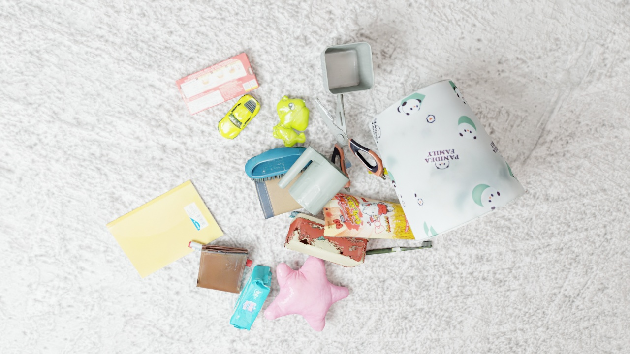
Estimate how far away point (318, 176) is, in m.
0.876
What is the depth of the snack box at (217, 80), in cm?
91.7
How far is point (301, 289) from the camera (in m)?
0.979
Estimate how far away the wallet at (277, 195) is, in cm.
98.0
